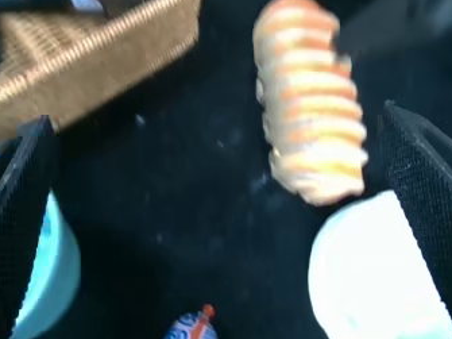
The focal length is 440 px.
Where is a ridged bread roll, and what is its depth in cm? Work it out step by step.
Pixel: (306, 89)
Edges: (265, 107), (355, 90)
Apparent size = sqrt((355 - 265)^2 + (107 - 90)^2) = 92 px
True size ≈ 5.8 cm
Distance = focal length * true size / apparent size = 440 * 5.8 / 92 = 27.7 cm
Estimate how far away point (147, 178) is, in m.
0.279
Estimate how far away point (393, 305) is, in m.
0.250
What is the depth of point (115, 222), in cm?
26.7
